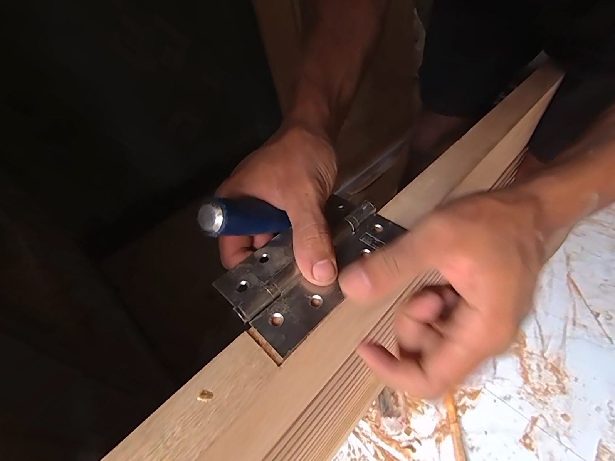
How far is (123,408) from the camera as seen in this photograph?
68.4 centimetres

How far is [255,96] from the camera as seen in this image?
3.997ft

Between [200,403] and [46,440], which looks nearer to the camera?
[200,403]

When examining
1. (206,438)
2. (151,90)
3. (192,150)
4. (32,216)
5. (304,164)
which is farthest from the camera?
(192,150)

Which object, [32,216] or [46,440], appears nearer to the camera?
[46,440]

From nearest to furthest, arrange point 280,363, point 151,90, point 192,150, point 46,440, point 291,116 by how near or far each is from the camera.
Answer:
point 280,363 < point 291,116 < point 46,440 < point 151,90 < point 192,150

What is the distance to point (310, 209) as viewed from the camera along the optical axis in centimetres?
18.8

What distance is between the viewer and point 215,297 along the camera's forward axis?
2.982 ft

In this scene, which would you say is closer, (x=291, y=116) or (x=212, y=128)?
(x=291, y=116)

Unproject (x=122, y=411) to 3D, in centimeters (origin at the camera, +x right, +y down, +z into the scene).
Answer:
(-42.7, 41.8, 68.0)

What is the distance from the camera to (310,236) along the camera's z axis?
0.598 feet

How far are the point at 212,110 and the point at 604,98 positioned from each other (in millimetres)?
1058

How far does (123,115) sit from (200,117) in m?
0.29

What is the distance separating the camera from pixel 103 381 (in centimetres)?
66.9

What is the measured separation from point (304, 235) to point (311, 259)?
0.02 meters

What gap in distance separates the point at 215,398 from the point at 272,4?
0.92 m

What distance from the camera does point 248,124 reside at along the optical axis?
1.25m

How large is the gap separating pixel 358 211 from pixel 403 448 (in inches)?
24.77

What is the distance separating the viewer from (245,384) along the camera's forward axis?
0.499 feet

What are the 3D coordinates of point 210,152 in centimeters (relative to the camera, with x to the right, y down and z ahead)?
(-38.5, -30.9, 116.5)

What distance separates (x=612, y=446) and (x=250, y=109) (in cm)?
141.7

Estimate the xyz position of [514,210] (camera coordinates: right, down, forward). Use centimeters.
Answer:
(11.4, -1.1, 16.2)

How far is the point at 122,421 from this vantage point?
0.67 metres
